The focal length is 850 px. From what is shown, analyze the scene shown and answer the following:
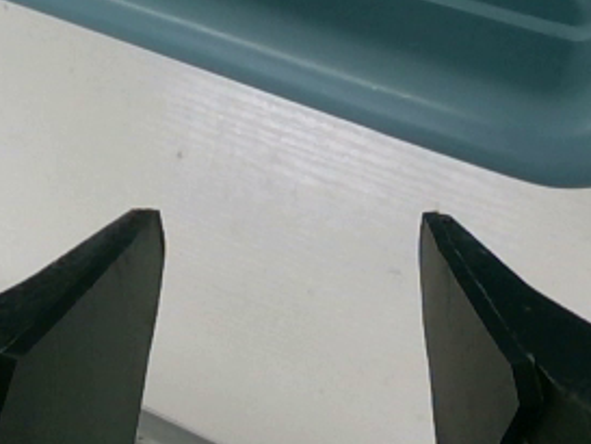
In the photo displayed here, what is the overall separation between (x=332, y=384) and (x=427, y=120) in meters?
0.19

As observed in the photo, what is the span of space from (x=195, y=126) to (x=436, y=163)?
0.10 metres

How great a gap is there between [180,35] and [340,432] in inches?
8.27

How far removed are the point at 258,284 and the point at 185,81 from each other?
3.49 inches

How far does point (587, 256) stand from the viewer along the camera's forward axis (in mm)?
285

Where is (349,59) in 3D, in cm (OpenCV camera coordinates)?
(1.3, -3.8, 19.6)

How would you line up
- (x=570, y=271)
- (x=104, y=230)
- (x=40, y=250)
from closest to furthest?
1. (x=104, y=230)
2. (x=570, y=271)
3. (x=40, y=250)

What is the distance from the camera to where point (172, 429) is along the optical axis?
0.42m

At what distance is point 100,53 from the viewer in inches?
13.64

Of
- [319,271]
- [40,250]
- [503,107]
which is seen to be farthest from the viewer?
[40,250]

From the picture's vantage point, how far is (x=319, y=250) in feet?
1.10

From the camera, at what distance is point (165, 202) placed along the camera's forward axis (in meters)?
0.36

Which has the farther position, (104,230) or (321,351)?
(321,351)

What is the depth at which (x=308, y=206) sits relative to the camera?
329 millimetres

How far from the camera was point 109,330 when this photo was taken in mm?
117

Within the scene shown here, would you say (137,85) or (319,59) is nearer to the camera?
(319,59)

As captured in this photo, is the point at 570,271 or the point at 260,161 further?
the point at 260,161

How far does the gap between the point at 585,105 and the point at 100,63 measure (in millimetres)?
227

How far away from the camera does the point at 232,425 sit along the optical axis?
0.40m

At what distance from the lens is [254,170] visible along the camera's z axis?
0.33 metres

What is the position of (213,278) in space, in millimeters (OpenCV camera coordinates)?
(-35, 23, 366)

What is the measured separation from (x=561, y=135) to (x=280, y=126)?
0.16 metres

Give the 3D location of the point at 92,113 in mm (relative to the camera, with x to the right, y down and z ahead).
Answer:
(-86, -46, 361)
